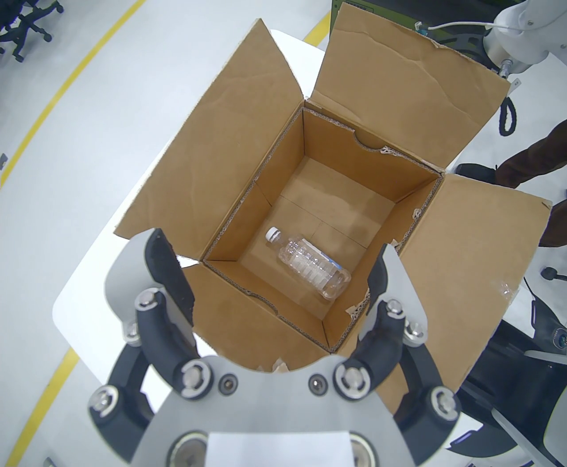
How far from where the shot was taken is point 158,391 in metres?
0.462

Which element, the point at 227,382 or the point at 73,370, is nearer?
the point at 227,382

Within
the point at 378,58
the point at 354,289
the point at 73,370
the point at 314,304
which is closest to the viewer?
the point at 378,58

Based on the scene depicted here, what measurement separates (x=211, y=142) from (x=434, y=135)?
290mm

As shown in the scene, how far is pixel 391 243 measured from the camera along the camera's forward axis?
300 millimetres

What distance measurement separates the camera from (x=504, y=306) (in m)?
0.197

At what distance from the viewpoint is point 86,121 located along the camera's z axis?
1384mm

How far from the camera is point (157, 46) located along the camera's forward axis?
1.396 metres

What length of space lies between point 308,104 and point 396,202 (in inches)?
10.36

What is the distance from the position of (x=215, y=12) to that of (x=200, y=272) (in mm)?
1972

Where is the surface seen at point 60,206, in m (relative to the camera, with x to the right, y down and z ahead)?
(-1.428, -0.191, 1.316)

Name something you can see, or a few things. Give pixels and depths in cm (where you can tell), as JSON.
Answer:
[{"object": "box", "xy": [284, 169], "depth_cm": 41.3}, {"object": "water bottle", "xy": [310, 267]}]

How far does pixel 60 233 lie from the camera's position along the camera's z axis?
1.286 meters

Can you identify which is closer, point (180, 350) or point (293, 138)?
point (180, 350)

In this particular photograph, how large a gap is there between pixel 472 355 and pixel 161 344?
28.3 centimetres

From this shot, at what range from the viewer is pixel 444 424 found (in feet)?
0.190

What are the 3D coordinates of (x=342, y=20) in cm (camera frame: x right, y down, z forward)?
(8.4, -27.2, 24.9)

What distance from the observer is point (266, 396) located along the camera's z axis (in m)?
0.055
